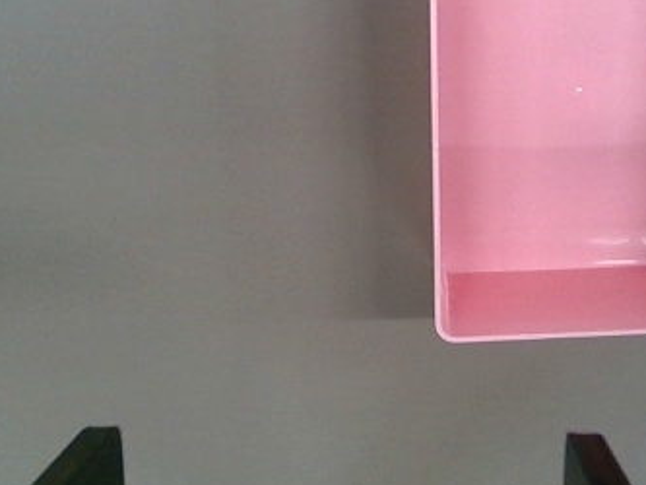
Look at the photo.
Could you check if the surface at (183, 245) is closer to the camera than 1000 mm? yes
Would you say the surface at (212, 70) lies more than 1000 mm from where the camera is? no
how far the surface at (191, 68) from the surface at (99, 311)
Measure in mm. about 223 mm
is the camera less than 1000 mm away from the surface at (191, 68) yes
Depth-wise, the surface at (497, 317) or the surface at (99, 311): which comes first? the surface at (497, 317)
Give the depth of the surface at (305, 451) relative to the camera. Measure in mm. about 699 mm
What is the distance between the surface at (305, 451) and the surface at (183, 245), measured point to point? Measure in mm. about 219 mm
What's the depth of the surface at (136, 185) in this frame? Measure in mm. about 619 mm
